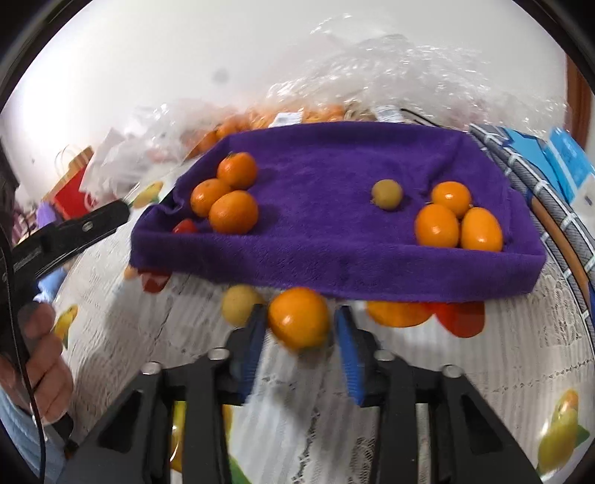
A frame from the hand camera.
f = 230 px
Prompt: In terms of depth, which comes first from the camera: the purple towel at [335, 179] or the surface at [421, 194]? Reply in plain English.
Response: Checking the purple towel at [335, 179] against the surface at [421, 194], the one with less depth is the surface at [421, 194].

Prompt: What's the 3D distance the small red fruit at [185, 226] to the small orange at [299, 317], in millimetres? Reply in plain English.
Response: As the crow flies, the small red fruit at [185, 226] to the small orange at [299, 317] is 137 millimeters.

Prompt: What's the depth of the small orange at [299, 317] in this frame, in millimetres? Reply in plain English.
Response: The camera sees the small orange at [299, 317] at a depth of 106 millimeters.

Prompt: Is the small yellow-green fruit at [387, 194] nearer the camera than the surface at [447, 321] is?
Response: no

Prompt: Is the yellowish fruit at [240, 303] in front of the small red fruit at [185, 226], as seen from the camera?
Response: yes

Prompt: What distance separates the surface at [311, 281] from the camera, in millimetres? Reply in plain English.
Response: Along the camera's viewing axis, the surface at [311, 281] is 134 millimeters out.

